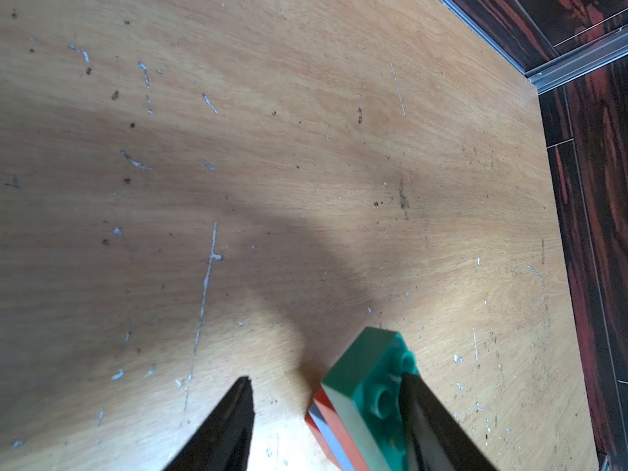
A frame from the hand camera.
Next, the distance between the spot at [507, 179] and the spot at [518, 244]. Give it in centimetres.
9.3 cm.

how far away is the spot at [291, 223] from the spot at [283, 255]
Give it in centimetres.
2.0 cm.

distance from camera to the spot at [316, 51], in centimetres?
20.0 cm.

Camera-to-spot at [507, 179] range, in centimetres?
39.4 cm.

